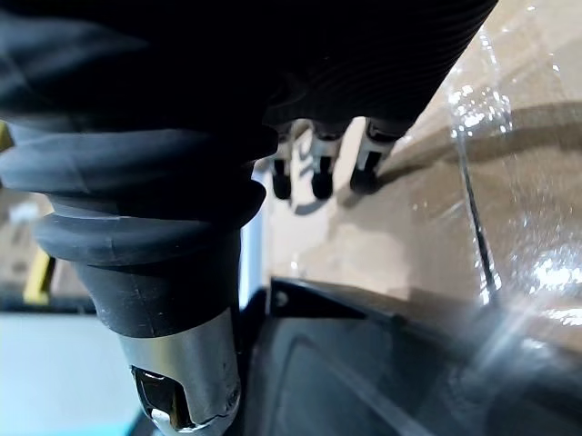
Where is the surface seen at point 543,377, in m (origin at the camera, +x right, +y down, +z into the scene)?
(0.097, 0.055, 0.100)

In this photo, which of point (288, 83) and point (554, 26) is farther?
point (554, 26)

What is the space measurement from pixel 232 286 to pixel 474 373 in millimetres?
118

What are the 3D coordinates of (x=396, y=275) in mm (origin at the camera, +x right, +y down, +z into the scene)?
(65, 27, 159)

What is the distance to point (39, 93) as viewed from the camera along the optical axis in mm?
39

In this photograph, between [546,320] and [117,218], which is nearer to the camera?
[117,218]

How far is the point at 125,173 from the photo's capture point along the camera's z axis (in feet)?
0.15

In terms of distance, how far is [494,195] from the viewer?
123mm

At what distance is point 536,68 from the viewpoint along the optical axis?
11.4 cm

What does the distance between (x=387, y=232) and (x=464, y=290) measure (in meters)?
0.05

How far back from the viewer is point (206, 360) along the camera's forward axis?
0.07 meters

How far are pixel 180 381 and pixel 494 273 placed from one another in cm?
12.9

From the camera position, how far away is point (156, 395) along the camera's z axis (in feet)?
0.22

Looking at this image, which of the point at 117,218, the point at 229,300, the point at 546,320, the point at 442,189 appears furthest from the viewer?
the point at 442,189

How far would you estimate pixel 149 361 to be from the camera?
0.06 metres

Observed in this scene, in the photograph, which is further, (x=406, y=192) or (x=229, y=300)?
(x=406, y=192)

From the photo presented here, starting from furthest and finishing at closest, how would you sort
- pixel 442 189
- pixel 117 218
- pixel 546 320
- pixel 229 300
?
pixel 442 189 > pixel 546 320 > pixel 229 300 > pixel 117 218

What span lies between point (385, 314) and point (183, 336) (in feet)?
0.41

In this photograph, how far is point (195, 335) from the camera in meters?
0.07

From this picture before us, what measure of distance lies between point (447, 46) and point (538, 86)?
0.08m

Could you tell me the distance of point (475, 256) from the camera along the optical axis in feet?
0.41

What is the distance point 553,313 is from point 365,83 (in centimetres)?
10.9

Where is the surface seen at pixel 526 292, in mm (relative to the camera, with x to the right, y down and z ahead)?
(97, 25, 109)
